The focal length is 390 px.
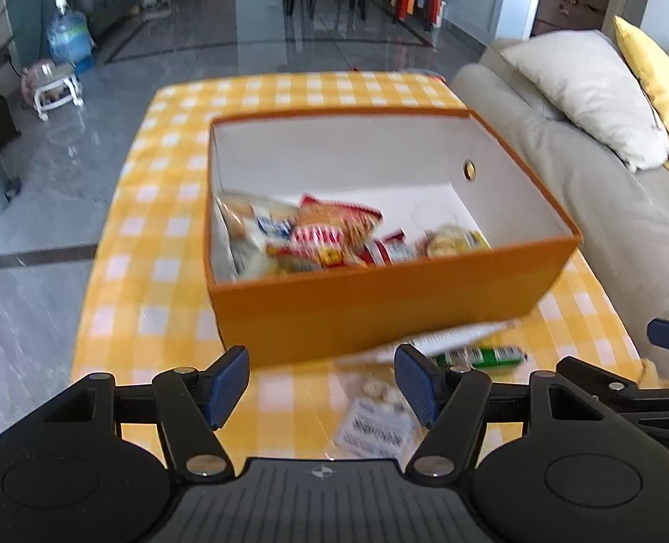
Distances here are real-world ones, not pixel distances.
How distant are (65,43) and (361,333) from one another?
236.5 centimetres

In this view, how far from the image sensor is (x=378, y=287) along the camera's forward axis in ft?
0.817

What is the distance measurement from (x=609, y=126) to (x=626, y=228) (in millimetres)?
238

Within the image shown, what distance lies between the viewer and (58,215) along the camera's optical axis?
95.9cm

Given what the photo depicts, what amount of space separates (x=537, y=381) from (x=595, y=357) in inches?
12.97

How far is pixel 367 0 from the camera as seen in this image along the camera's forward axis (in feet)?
9.649

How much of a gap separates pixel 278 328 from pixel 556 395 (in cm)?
20.1

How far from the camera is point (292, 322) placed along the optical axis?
0.852ft

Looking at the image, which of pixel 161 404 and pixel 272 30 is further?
pixel 272 30

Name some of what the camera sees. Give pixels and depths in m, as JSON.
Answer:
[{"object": "yellow checked table", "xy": [154, 247], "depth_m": 0.379}, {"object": "orange box", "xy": [387, 296], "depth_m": 0.260}, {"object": "white packet", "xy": [372, 428], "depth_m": 0.264}, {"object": "green stick packet", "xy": [486, 357], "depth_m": 0.306}]

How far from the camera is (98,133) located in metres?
1.269

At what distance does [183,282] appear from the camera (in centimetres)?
35.4

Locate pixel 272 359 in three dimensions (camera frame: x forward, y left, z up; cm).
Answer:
(29.5, 4.8, -6.9)

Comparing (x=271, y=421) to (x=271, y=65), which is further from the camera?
(x=271, y=65)

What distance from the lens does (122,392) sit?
0.283 ft

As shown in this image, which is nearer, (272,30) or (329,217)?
(329,217)

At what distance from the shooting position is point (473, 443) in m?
0.069

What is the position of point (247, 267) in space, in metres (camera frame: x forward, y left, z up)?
(0.314, 0.072, 0.003)
